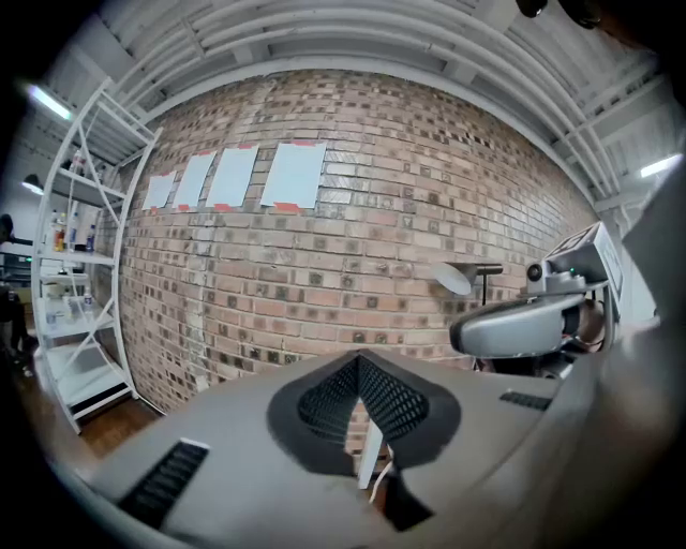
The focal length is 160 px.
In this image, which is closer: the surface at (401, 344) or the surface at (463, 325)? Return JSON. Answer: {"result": "surface at (463, 325)"}
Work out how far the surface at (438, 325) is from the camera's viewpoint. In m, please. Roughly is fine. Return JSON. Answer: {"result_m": 0.56}
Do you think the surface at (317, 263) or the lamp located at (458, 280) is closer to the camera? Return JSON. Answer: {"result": "lamp located at (458, 280)"}
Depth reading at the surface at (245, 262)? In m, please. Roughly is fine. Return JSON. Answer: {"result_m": 0.52}
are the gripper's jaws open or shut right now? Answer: closed, with the tips together
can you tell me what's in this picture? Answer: it's a wide fisheye view from a gripper camera of a room with a brick wall that has white sheets of paper taped to it, a white shelf holding bottles on the left, and some grey and white equipment on the right.
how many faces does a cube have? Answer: six faces
